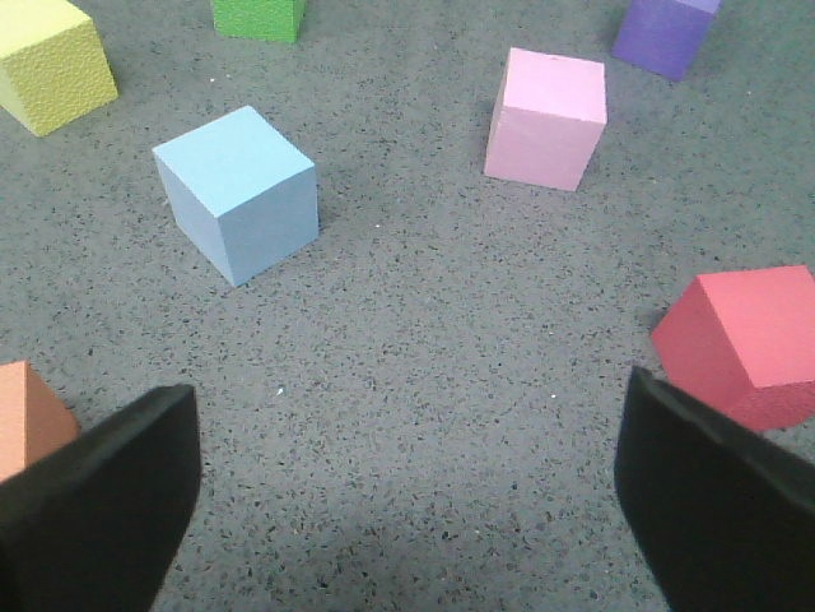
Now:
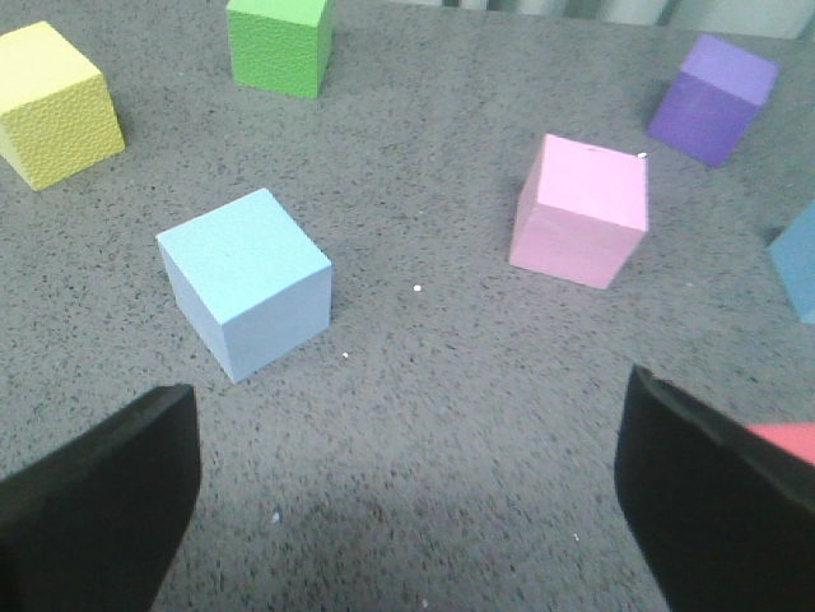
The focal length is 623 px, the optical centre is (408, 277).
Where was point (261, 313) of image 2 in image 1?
[253, 210]
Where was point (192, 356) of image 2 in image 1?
[195, 267]
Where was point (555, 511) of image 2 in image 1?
[536, 377]
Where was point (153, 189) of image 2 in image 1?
[147, 129]
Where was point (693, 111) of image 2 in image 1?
[651, 27]
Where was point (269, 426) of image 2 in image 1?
[269, 320]
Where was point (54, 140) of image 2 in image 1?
[52, 86]
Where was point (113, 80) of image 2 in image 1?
[103, 38]
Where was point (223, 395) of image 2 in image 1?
[225, 297]
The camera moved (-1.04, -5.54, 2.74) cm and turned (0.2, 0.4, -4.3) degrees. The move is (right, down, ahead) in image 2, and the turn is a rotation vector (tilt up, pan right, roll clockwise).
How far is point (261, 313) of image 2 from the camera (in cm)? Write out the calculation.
Match in image 1: (253, 210)
Lens distortion: small
Without the rotation = (253, 210) rotated by (-0.2, -0.4, 4.3) degrees = (254, 200)
Shift in y = 200 − 313 = -113 px
Pixels from centre = 200 − 277 = -77 px
Depth = (focal length × move down − pixels from centre × move ahead) / shift = (623 × (-5.54) − (-77) × 2.74) / (-113) = (-3451.42 − (-210.98)) / (-113) = -3240.44 / (-113) = 28.7 cm
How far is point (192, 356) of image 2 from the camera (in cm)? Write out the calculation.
Match in image 1: (195, 267)
Lens distortion: small
Without the rotation = (195, 267) rotated by (-0.2, -0.4, 4.3) degrees = (191, 253)
Shift in y = 253 − 356 = -103 px
Pixels from centre = 253 − 277 = -24 px
Depth = (focal length × move down − pixels from centre × move ahead) / shift = (623 × (-5.54) − (-24) × 2.74) / (-103) = (-3451.42 − (-65.76)) / (-103) = -3385.66 / (-103) = 32.9 cm
